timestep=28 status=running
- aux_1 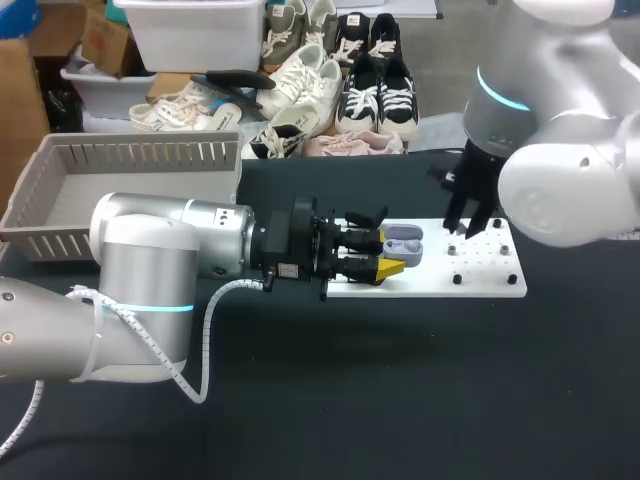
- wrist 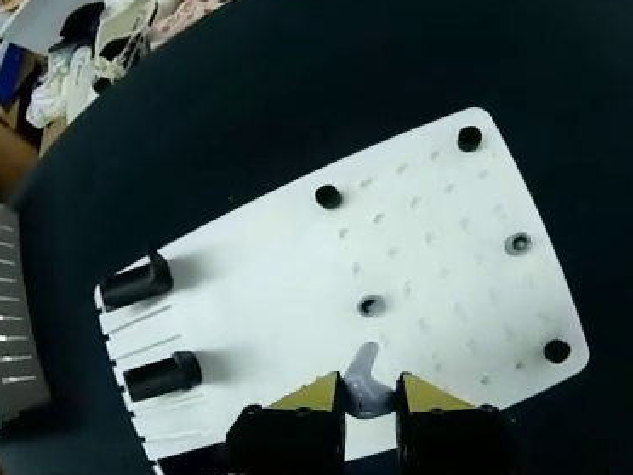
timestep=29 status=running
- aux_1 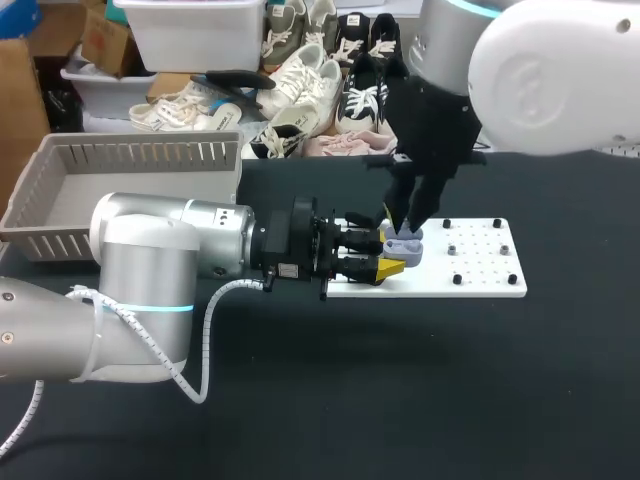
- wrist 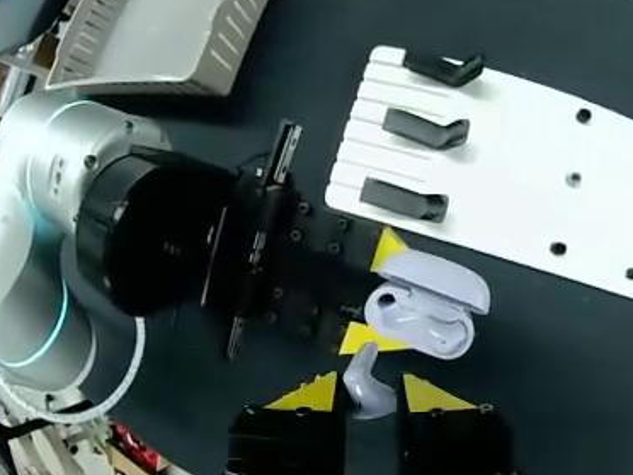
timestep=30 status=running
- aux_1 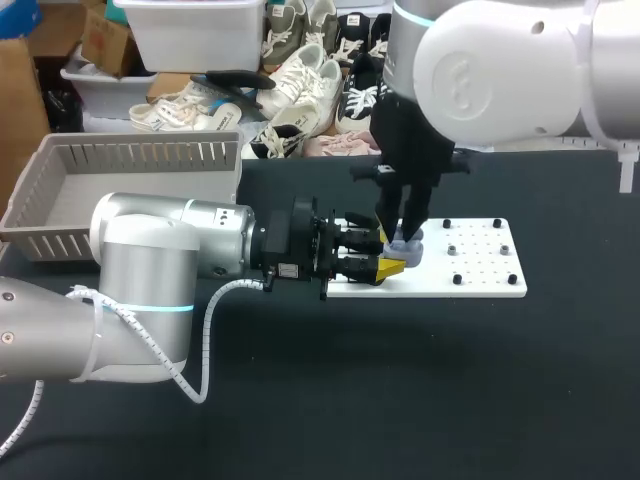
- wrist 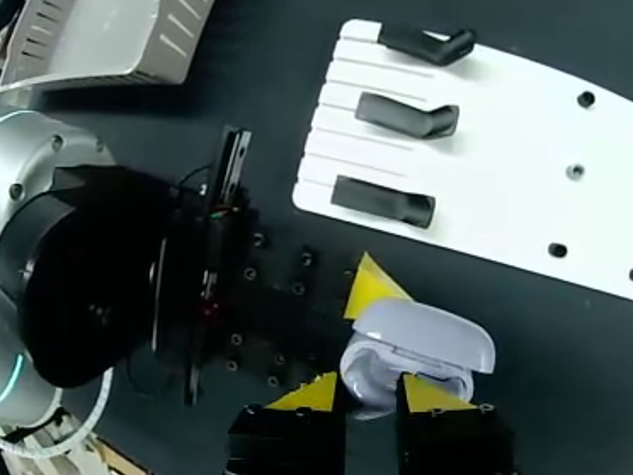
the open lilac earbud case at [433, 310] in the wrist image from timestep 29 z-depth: 14 centimeters
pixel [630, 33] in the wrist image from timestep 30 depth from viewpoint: 19 centimeters
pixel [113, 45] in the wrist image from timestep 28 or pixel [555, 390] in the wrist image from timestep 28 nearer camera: pixel [555, 390] in the wrist image from timestep 28
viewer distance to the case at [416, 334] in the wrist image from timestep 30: 10 centimeters
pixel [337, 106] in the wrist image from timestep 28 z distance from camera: 21 centimeters
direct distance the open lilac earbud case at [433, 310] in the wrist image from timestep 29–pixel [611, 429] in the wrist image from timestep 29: 28 centimeters
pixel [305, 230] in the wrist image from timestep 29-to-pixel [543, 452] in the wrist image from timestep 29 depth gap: 7 centimeters
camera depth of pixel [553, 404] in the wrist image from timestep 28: 15 centimeters
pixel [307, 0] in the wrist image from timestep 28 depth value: 23 centimeters
